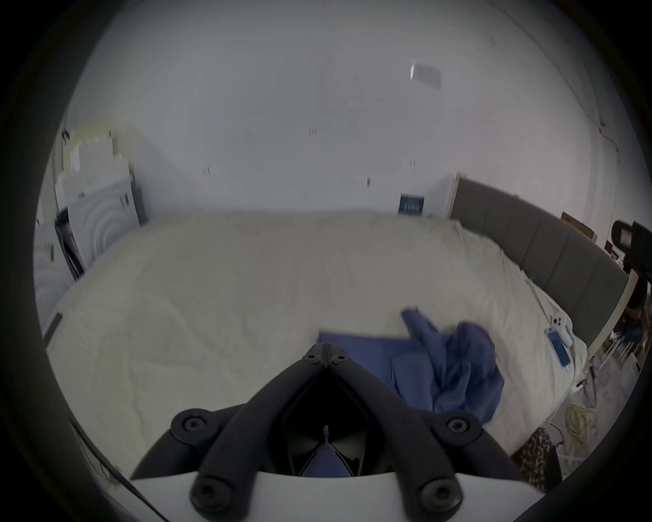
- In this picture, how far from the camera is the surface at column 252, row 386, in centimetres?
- 25.5 cm
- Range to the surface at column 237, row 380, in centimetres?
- 25.8 cm
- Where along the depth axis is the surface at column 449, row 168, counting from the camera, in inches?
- 40.4 in
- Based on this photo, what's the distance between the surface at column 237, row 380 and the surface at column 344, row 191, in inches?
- 41.9 in
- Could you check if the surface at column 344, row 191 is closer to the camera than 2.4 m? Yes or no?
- yes
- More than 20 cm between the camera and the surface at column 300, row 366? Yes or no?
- no
